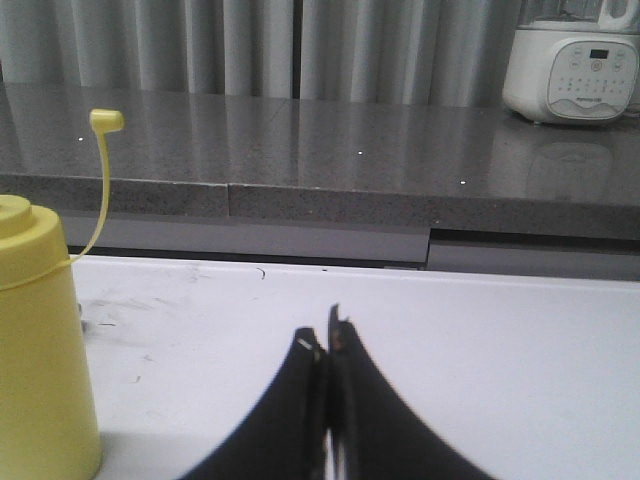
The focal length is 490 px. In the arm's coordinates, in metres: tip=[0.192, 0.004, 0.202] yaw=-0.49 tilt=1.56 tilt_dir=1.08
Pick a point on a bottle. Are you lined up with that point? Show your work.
Bottle: at (40, 350)
Going straight down, the gripper lands: below the image
Gap right in the image ≈ -0.142 m
Gap up in the image ≈ 0.110 m
Image right, in the arm's axes = (cos(yaw), sin(yaw)) = (cos(-0.49), sin(-0.49)) = (0.882, -0.471)
Image up, in the arm's axes = (-sin(yaw), cos(yaw)) = (0.471, 0.882)
Move = gap right × image right + gap up × image up = -0.142 × (0.882, -0.471) + 0.110 × (0.471, 0.882) = (-0.073, 0.164) m
Target = tip + move = (0.192, 0.004) + (-0.073, 0.164) = (0.119, 0.168) m
Distance to move = √((-0.073)² + 0.164²) = 0.180 m
Lined up (within 0.02 m)? 0.180 ≥ 0.02, so no
